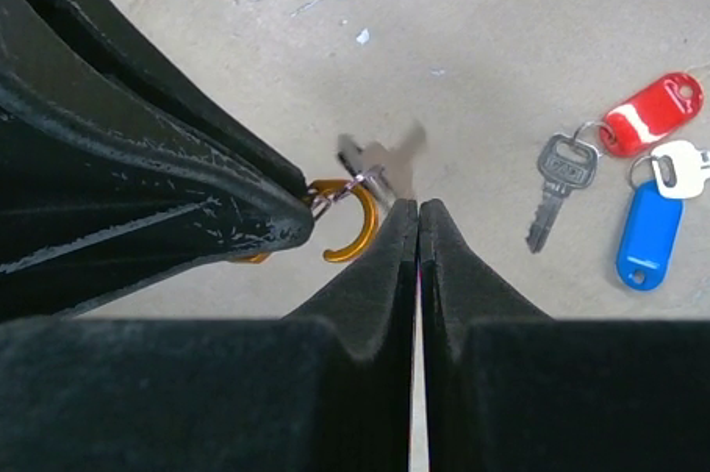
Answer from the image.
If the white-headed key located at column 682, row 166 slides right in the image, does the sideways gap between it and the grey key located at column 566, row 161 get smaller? no
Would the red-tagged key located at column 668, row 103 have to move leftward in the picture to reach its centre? yes
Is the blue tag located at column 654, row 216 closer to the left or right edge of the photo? right
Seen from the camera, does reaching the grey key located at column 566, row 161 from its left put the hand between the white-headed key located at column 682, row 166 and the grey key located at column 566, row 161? no
